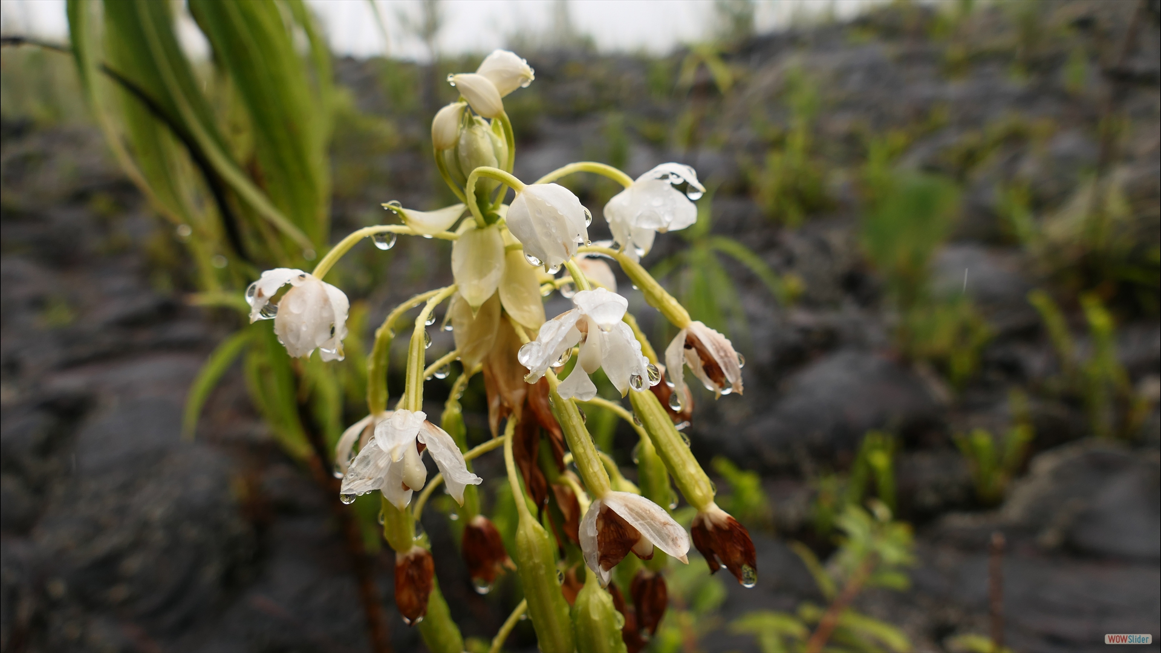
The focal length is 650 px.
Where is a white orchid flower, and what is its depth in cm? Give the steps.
Position in the image: (406, 460)
Opposite edges: (346, 470), (462, 453)
Size in pixels = √((462 - 346)² + (470 - 453)²) = 117 px
Actual size ≈ 2.2 cm
Depth = focal length · actual size / size in pixels = 650 · 2.2 / 117 = 12.2 cm
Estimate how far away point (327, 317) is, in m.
0.128
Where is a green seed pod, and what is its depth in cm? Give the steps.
Position in the image: (542, 587)
Opposite edges: (523, 511), (560, 652)
Size in pixels = √((560 - 523)² + (652 - 511)²) = 146 px
Actual size ≈ 3.0 cm
Depth = focal length · actual size / size in pixels = 650 · 3.0 / 146 = 13.4 cm
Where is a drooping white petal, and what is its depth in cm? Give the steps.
Position in the image: (448, 460)
Opposite edges: (425, 422), (462, 504)
Size in pixels = √((462 - 425)² + (504 - 422)²) = 90 px
Actual size ≈ 1.7 cm
Depth = focal length · actual size / size in pixels = 650 · 1.7 / 90 = 12.3 cm
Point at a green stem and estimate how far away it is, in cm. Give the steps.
Position in the image: (360, 236)
Opposite edges: (311, 272), (454, 234)
Size in pixels = √((454 - 311)² + (272 - 234)²) = 148 px
Actual size ≈ 3.0 cm
Depth = focal length · actual size / size in pixels = 650 · 3.0 / 148 = 13.2 cm
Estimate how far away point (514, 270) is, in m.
0.145
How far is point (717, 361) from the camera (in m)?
0.135
